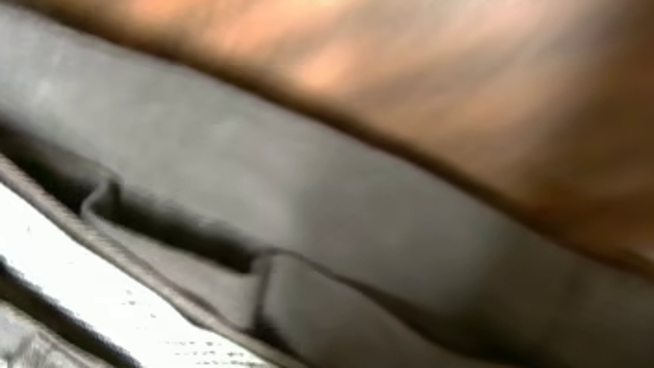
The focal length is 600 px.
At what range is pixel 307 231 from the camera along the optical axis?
86mm

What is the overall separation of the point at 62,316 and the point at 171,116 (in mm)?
55

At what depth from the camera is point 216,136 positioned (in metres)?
0.084

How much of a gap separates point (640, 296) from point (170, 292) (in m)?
0.070

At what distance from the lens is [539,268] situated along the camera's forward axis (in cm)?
8.0

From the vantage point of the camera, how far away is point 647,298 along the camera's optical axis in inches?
3.05

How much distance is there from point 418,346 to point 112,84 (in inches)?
2.26

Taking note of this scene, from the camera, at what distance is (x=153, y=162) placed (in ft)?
0.292

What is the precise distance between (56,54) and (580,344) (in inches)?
3.30

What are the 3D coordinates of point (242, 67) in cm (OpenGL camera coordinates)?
(-1.1, 1.5, -8.0)

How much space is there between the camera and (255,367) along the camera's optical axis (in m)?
0.097

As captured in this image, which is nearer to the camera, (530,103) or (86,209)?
(530,103)

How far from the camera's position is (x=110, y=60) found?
0.083m

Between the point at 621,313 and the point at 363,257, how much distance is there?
0.034m

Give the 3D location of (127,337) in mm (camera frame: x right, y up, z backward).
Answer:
(-37, -28, -108)

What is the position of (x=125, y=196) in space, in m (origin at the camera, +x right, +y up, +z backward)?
(-0.032, -0.002, -0.095)

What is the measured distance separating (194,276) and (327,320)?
0.023 metres

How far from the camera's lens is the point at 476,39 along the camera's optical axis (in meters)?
0.071

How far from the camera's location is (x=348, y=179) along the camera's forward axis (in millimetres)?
81
